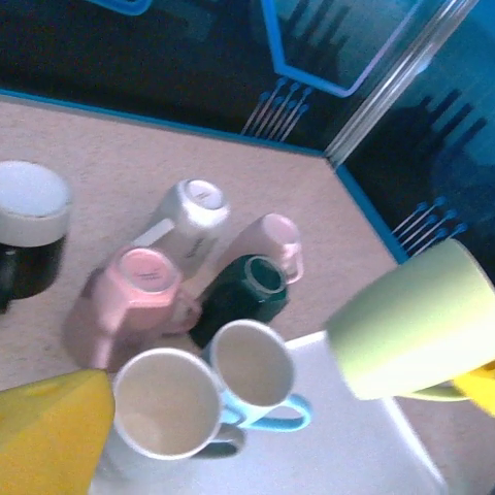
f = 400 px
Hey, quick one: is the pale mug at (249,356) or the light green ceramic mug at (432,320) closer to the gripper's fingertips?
the light green ceramic mug

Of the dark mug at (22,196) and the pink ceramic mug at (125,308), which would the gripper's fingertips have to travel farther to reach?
the dark mug

